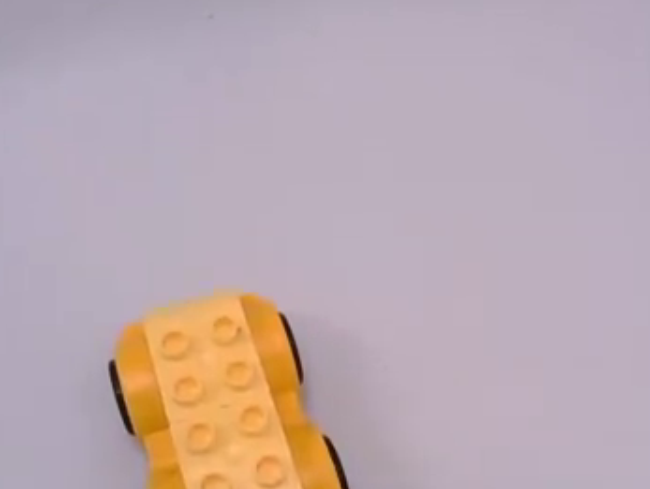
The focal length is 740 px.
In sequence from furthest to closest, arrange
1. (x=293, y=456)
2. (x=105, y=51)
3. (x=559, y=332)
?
(x=105, y=51) > (x=559, y=332) > (x=293, y=456)

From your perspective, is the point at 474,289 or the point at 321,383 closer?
the point at 321,383

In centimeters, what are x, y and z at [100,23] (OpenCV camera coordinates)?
(-10.6, -10.4, 36.4)

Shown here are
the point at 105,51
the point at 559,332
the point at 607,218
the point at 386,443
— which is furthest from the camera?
the point at 105,51

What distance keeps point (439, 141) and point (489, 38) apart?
0.076 m

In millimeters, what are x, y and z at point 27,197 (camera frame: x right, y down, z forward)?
(-120, -18, 306)

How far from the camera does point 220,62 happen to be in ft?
1.157

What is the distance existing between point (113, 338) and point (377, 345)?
97 millimetres

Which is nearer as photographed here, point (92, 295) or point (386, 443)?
point (386, 443)

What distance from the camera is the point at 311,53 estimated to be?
359mm

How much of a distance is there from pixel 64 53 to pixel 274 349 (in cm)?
19.8

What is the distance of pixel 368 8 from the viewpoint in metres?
0.378

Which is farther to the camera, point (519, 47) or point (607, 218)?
point (519, 47)

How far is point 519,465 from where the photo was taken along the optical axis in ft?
0.817

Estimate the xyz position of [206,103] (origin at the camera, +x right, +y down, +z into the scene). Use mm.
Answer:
(-52, -62, 338)

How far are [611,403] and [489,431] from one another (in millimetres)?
49

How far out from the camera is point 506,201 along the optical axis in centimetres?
31.4

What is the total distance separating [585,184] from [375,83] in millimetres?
107

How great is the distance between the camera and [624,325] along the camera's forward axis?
282 mm

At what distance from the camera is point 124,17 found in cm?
36.7

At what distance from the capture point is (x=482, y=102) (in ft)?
1.136

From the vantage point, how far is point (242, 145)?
0.326 m

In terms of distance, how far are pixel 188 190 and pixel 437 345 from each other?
12.1 centimetres
